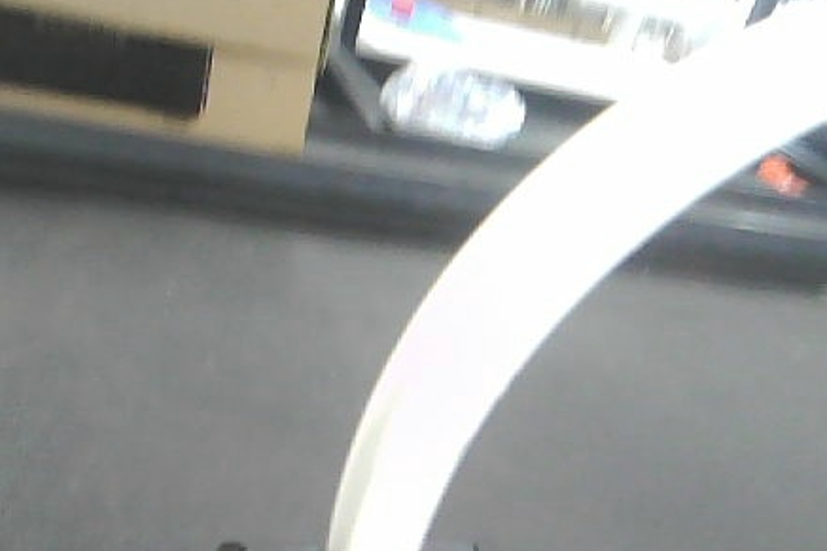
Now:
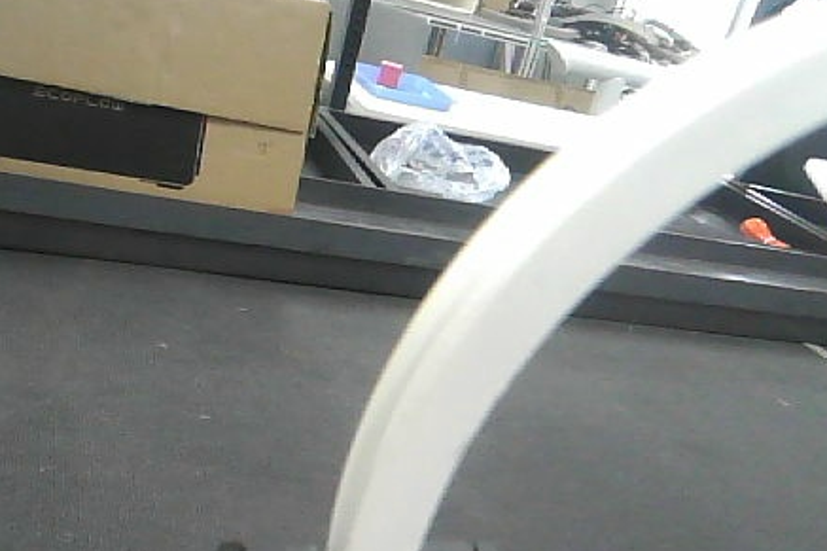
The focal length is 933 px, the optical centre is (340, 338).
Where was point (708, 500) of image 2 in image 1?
[720, 450]
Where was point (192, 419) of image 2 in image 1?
[198, 364]
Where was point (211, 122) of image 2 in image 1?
[217, 54]
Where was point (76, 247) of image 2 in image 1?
[80, 185]
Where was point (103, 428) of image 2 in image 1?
[108, 373]
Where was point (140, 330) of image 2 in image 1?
[146, 272]
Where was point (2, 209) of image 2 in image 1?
[3, 145]
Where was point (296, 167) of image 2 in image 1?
[305, 103]
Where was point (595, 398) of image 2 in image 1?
[606, 345]
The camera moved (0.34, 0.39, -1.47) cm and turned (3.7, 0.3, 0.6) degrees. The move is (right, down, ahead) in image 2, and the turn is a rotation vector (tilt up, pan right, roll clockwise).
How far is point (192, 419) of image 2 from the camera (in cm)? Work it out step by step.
In image 1: (198, 364)
Lens distortion: small
Without the rotation = (198, 364) rotated by (-3.7, -0.3, -0.6) degrees = (193, 426)
Disparity in y = 426 − 419 = 7 px, too small to triangulate
Depth by eye ≈ 73.9 cm
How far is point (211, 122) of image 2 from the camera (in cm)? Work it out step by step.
In image 1: (217, 54)
Lens distortion: small
Without the rotation = (217, 54) rotated by (-3.7, -0.3, -0.6) degrees = (212, 120)
Disparity in y = 120 − 122 = -2 px, too small to triangulate
Depth by eye ≈ 95.7 cm
